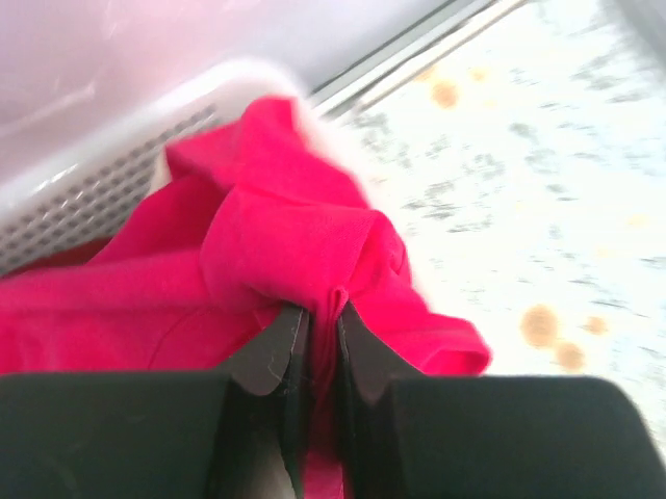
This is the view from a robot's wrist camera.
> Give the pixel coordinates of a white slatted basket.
(93, 177)
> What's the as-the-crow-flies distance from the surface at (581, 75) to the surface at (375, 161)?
roughly 8.5 in
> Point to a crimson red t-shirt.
(290, 233)
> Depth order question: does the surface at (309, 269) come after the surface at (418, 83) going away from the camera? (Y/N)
N
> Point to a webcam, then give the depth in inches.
not in frame
